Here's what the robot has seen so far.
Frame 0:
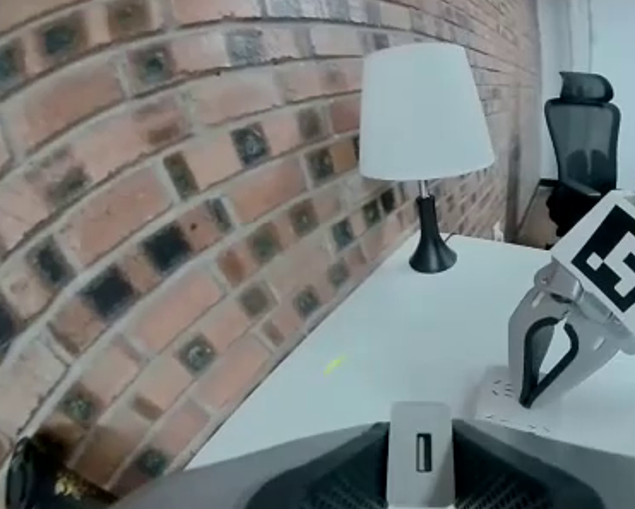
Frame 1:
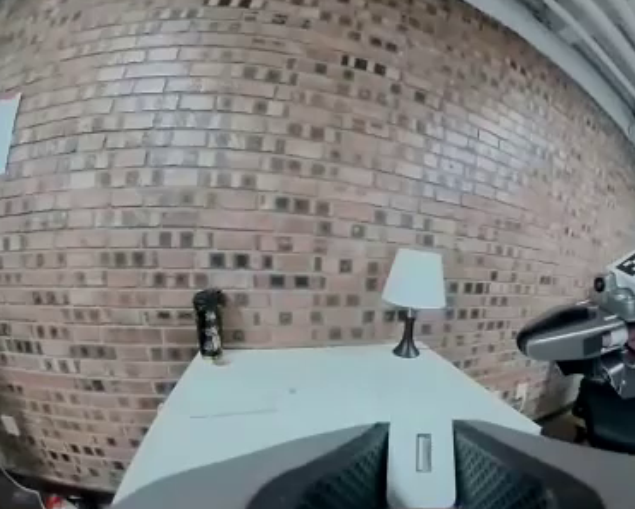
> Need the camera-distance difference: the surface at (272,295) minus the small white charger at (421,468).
by 79.2 centimeters
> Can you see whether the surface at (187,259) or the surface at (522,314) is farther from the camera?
The surface at (522,314) is the more distant one.
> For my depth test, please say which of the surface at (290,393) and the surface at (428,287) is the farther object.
The surface at (428,287) is the more distant one.
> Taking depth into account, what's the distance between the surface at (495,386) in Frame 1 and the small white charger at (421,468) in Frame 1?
137.3 centimeters
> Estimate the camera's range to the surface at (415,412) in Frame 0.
9.1 centimeters, roughly.
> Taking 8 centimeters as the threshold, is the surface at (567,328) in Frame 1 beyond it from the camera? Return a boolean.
true
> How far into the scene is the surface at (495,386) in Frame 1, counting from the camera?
Somewhere near 98.6 centimeters.
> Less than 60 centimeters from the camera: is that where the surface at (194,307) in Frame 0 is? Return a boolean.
true
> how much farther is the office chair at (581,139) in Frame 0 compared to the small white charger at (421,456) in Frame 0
Something like 71.7 centimeters.
